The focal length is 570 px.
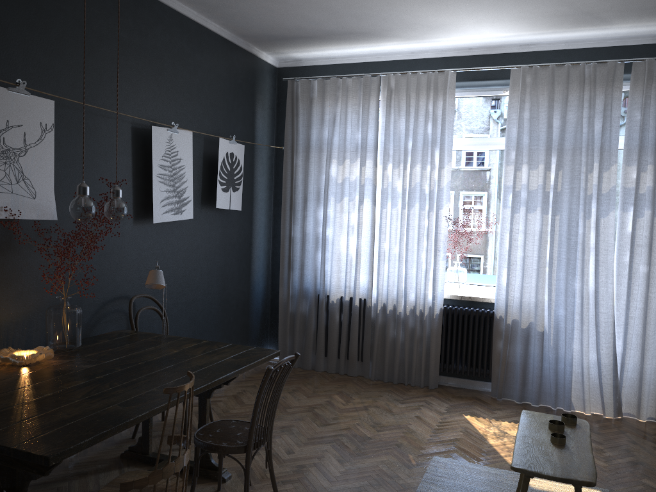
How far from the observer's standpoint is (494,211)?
5165 millimetres

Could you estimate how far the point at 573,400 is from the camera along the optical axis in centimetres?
460

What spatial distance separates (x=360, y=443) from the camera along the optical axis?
12.4ft

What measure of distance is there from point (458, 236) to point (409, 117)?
1.13 metres

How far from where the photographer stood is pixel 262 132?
546cm

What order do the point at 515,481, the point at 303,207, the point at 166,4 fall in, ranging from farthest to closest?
1. the point at 303,207
2. the point at 166,4
3. the point at 515,481

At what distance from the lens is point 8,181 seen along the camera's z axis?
9.35 feet

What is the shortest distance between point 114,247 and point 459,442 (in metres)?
2.64

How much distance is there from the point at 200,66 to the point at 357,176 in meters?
1.69

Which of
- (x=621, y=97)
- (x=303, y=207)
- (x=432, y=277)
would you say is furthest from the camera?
(x=303, y=207)

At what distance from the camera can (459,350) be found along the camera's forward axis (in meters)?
4.98

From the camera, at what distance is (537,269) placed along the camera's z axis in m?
4.67

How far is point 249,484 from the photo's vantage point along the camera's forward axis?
268 centimetres

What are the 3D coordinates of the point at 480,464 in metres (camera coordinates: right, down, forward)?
(0.95, 1.30, 3.53)

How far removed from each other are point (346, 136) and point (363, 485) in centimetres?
318

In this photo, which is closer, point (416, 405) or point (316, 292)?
point (416, 405)

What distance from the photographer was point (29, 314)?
313cm

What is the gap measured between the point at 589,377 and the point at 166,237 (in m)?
3.50

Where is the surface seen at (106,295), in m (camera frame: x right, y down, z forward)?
(-1.43, 0.26, 3.67)

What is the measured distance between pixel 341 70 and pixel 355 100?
43cm

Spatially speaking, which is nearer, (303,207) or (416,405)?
(416,405)

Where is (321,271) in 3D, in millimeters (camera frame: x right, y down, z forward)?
(-58, 154, 5388)
